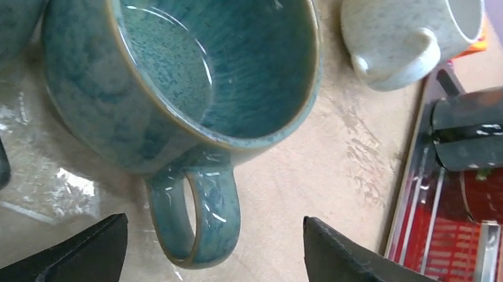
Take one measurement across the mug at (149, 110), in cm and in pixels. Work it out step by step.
Physical size ≈ 9.6 cm
Edges: (58, 110), (309, 110)
Size in pixels = 309 - 58 = 251 px
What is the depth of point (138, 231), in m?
0.180
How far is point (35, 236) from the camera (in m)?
0.152
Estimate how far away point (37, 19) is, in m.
0.117
